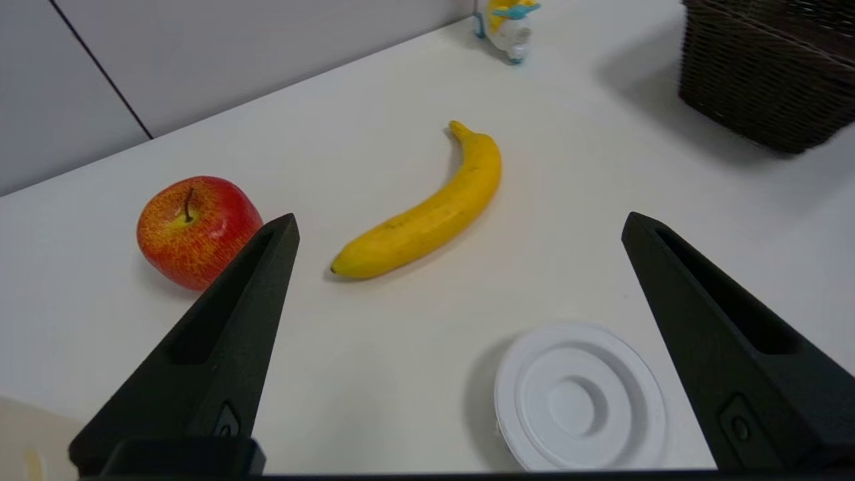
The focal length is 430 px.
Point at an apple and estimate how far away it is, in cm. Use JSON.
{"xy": [200, 219], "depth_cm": 28.9}
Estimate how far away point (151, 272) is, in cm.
34.4
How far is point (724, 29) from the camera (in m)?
0.367
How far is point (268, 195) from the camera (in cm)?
38.8
